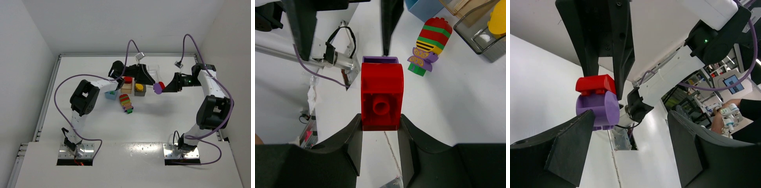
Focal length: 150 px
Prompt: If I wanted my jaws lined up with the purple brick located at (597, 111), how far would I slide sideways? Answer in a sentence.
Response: In the left-right direction, the purple brick located at (597, 111) is displaced from the claw by 3.3 cm left.

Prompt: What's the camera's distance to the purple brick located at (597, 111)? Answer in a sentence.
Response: Looking through the camera, the purple brick located at (597, 111) is about 15.5 cm away.

